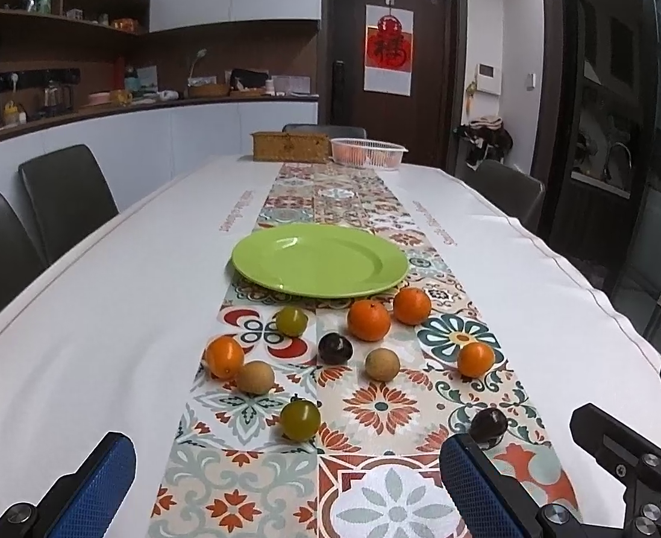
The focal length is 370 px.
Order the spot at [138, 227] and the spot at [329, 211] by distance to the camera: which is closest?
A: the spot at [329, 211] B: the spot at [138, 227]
B
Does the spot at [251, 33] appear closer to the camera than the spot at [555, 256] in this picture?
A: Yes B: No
B
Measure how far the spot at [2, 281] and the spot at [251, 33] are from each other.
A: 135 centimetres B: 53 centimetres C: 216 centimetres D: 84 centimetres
C
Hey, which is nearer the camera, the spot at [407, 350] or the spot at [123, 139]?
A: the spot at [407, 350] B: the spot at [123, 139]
A
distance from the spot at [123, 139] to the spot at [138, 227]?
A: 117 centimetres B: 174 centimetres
A
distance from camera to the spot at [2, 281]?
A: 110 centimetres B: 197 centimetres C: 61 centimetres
C
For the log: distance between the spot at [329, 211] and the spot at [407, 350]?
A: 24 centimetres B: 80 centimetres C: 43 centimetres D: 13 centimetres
C
